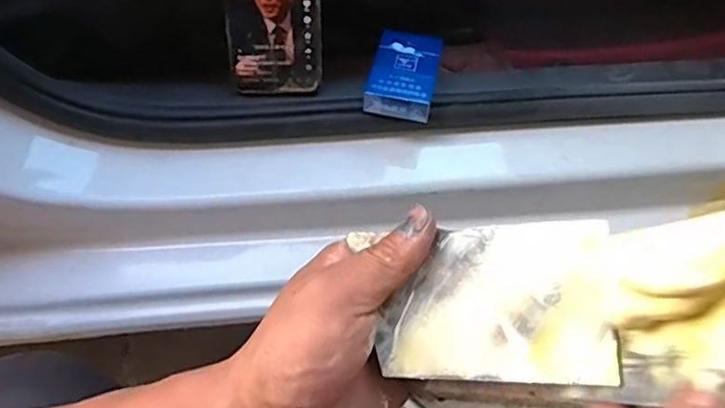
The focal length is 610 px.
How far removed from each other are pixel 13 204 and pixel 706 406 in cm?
49.1

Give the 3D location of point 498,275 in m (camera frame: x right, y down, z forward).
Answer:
(0.068, 0.036, 0.305)

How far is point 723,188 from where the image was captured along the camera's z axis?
0.573 metres

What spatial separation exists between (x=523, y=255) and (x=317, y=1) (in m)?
0.292

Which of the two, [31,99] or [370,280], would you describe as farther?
[31,99]

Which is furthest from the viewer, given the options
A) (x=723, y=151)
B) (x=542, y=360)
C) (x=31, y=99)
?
(x=723, y=151)

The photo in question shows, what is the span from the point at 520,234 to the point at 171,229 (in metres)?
0.336

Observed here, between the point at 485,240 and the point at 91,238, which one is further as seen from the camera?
the point at 91,238

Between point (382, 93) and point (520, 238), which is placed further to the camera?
point (382, 93)

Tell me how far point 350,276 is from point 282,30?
279 millimetres

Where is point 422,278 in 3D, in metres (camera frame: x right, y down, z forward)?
(0.031, 0.038, 0.318)

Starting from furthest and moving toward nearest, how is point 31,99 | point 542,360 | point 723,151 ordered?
point 723,151 → point 31,99 → point 542,360

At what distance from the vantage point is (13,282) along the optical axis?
518 millimetres

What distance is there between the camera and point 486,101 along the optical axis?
21.03 inches

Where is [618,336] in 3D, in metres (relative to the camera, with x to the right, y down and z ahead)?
(0.116, 0.060, 0.277)

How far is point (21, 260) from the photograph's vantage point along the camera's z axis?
52.2cm

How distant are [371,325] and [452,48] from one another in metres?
0.414

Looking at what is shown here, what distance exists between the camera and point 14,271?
0.519m

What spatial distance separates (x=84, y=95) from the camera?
0.515m

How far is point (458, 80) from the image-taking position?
538mm

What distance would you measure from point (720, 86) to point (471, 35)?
24.3cm

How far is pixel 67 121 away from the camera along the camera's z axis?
520 millimetres

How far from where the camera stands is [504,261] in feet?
1.002
